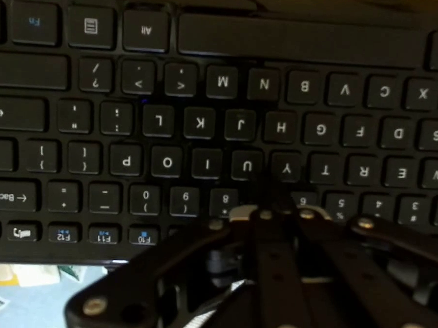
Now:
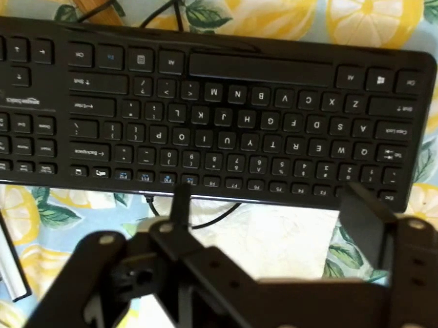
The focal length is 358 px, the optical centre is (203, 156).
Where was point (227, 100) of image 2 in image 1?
[247, 95]
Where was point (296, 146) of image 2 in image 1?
[364, 171]
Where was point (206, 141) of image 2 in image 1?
[210, 169]
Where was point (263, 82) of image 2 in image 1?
[307, 62]
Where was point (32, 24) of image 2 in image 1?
out of view
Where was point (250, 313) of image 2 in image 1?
on the gripper
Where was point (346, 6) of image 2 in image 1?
out of view
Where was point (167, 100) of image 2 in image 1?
[141, 99]
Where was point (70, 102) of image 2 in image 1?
out of view
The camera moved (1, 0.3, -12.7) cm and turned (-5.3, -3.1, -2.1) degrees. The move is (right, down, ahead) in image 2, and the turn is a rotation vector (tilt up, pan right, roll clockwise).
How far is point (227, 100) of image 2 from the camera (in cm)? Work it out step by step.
Match in image 1: (247, 95)
Lens distortion: small
Corrected for the turn = (247, 95) rotated by (5.3, 3.1, 2.1) degrees = (271, 62)
Shift in x = 271 − 227 = 44 px
Pixels from centre = 271 − 203 = 68 px
Depth = (focal length × move right − pixels from centre × move ahead) / shift = (358 × 1 − 68 × (-12.7)) / 44 = (358 − (-863.6)) / 44 = 1221.6 / 44 = 27.8 cm
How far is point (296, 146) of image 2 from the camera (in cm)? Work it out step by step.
Match in image 1: (364, 171)
Lens distortion: small
Corrected for the turn = (364, 171) rotated by (5.3, 3.1, 2.1) degrees = (388, 144)
Shift in x = 388 − 296 = 92 px
Pixels from centre = 388 − 203 = 185 px
Depth = (focal length × move right − pixels from centre × move ahead) / shift = (358 × 1 − 185 × (-12.7)) / 92 = (358 − (-2349.5)) / 92 = 2707.5 / 92 = 29.4 cm
